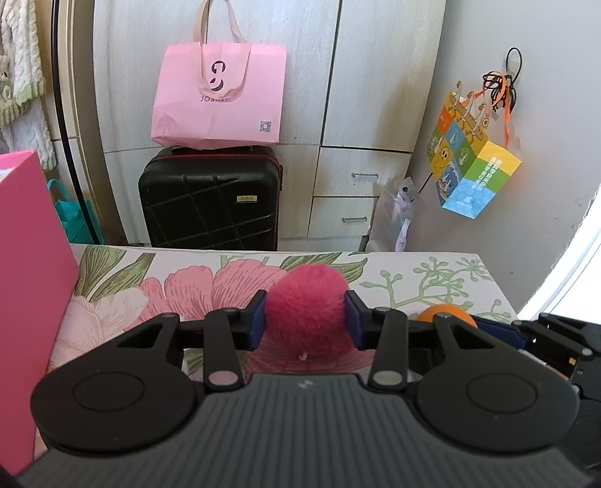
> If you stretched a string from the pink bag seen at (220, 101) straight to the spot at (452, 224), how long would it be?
roughly 27.2 in
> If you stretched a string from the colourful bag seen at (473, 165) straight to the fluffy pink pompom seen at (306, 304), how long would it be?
roughly 20.5 in
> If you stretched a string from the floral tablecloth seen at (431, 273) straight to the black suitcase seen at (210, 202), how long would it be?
roughly 20.8 in
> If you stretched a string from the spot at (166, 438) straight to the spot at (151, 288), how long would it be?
roughly 6.6 in
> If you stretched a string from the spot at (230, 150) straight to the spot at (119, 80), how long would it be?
roughly 16.2 in
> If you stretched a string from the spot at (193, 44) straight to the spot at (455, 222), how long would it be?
roughly 32.9 in
